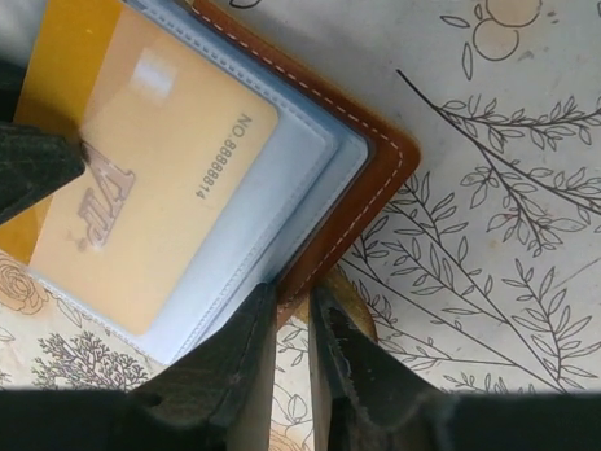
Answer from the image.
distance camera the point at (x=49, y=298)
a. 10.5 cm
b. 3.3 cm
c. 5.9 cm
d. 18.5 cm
d

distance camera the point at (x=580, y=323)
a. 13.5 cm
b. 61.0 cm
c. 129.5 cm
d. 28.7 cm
a

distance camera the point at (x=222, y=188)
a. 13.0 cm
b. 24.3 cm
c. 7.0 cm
a

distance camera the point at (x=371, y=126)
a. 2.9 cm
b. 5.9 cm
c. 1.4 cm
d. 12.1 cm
d

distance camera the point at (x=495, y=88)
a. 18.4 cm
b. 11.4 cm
b

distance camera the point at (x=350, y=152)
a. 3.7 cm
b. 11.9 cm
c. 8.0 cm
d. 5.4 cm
b

